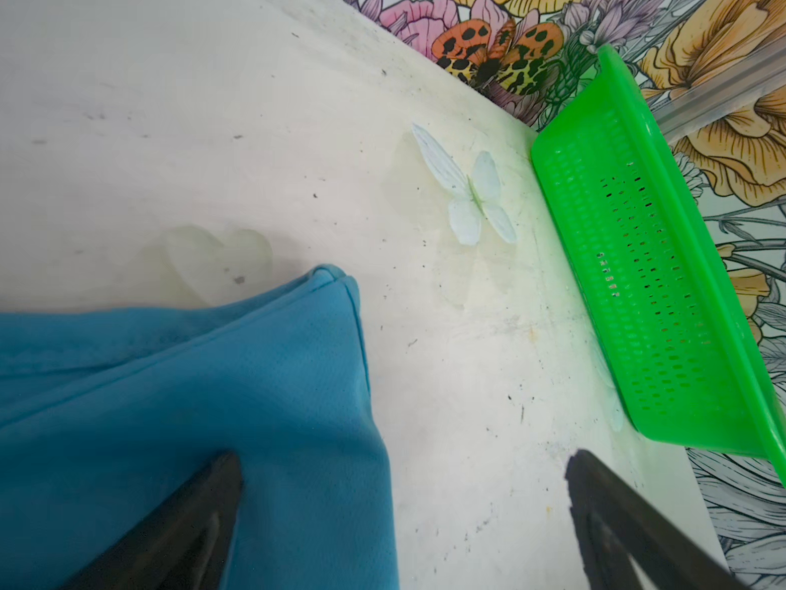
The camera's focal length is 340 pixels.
<question>The teal cloth at pixel (87, 409): nearer than 14 cm to the end effector's fingertips? Reply YES or NO.</question>
<answer>YES</answer>
